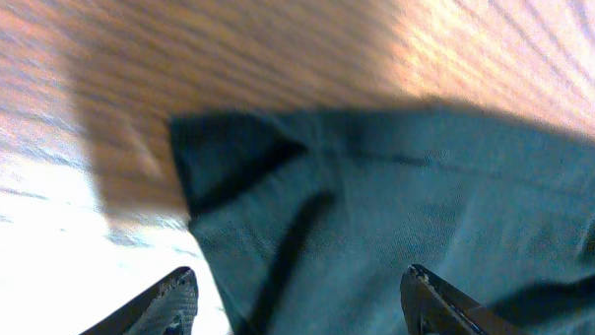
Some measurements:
Query: Is the spot at pixel (526,199) further away from the camera than the spot at pixel (174,48)? Return a boolean.
Result: True
Query: How far back from the lens is the spot at pixel (66,289)?
Result: ~105mm.
Query: How far does the spot at pixel (43,118) lie from the point of view of this shot?
Result: ~93mm.
Query: How far off is the spot at pixel (453,88) from whoever took this picture?
Result: ~152mm.
Query: Which one is more distant from the lens: the spot at pixel (574,7) or the spot at pixel (129,236)?
Result: The spot at pixel (574,7).
